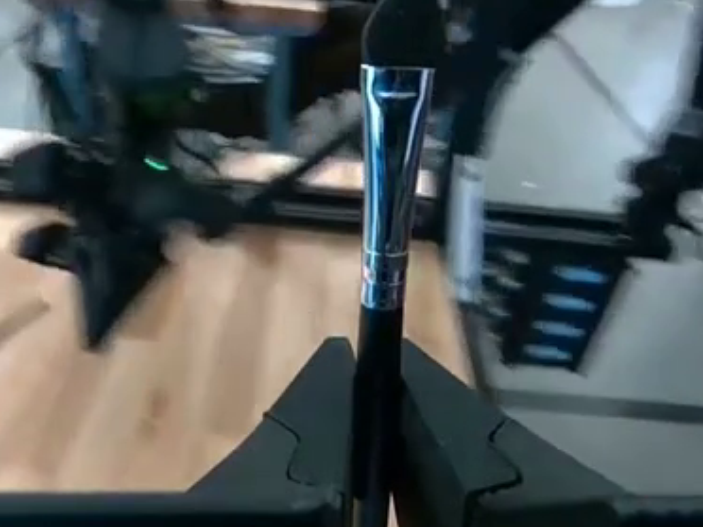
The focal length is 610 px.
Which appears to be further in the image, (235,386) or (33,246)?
(235,386)

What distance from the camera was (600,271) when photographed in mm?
736

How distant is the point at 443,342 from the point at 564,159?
7.990ft

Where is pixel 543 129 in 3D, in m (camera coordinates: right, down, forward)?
(0.937, -0.659, 3.055)

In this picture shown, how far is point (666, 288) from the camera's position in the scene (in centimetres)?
217.8

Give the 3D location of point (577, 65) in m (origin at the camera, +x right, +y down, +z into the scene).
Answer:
(1.416, -1.250, 3.922)

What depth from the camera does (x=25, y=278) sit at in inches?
23.35

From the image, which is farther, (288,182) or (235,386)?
(288,182)

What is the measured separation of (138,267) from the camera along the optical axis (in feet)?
1.366

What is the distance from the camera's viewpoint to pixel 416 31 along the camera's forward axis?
0.081m

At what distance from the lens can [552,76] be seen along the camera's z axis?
3.710 metres

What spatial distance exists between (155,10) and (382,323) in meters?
0.382

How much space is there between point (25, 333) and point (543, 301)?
1.884 ft

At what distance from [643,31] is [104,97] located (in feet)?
16.693

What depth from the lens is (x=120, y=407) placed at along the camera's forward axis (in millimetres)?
484

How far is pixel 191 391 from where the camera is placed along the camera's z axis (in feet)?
1.659

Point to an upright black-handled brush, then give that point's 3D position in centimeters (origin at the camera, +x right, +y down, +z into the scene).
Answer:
(384, 204), at (0.4, -0.8, 8.5)

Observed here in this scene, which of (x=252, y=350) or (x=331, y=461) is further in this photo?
(x=252, y=350)
